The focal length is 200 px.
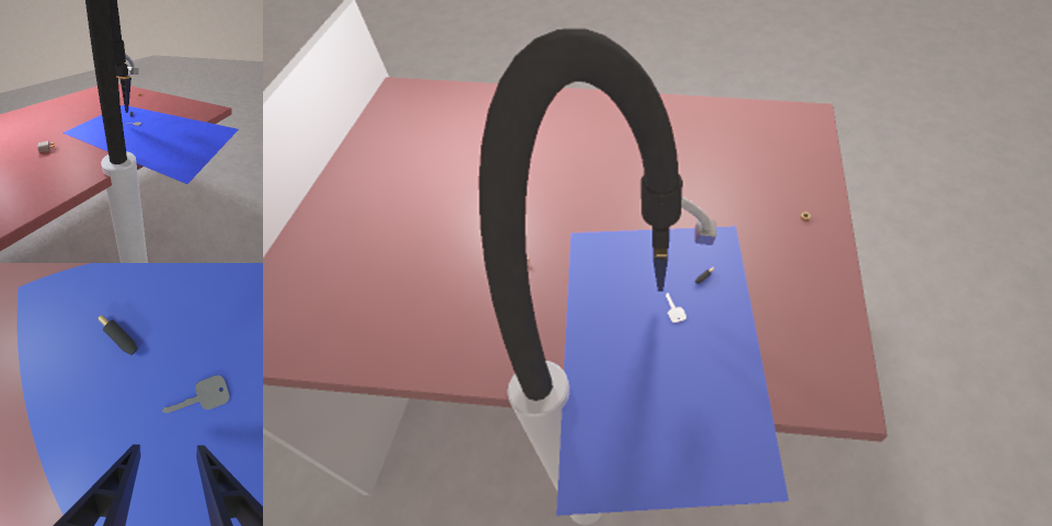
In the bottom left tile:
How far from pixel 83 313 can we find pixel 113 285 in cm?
3.7

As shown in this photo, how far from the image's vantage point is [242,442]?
160mm

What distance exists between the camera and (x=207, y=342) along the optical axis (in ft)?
0.490

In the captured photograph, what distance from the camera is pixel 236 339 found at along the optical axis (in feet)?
0.470

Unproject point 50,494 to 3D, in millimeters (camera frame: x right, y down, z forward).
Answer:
(-113, 129, 226)

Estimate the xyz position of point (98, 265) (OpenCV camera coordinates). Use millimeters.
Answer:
(-36, -116, 155)

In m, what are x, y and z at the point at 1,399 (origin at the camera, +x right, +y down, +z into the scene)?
(-0.162, 0.007, 0.210)

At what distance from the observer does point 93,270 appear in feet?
0.513

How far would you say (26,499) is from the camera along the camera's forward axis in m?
0.243

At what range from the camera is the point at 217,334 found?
14.6cm

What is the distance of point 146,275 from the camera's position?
0.148 meters

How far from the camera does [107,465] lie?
19.4 centimetres

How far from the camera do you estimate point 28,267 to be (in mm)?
170
